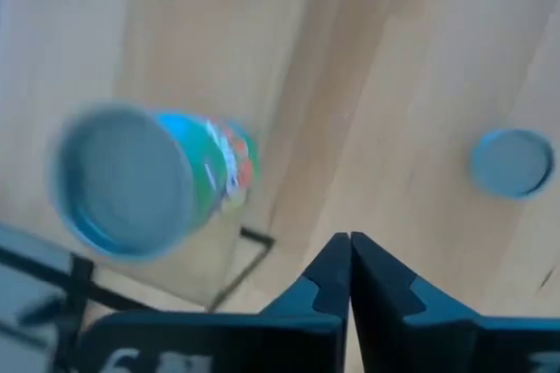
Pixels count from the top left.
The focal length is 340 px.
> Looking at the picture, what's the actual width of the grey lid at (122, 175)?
I'd say 5.7cm.
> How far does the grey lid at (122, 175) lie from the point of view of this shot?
The camera is 13.6cm from the grey lid at (122, 175).
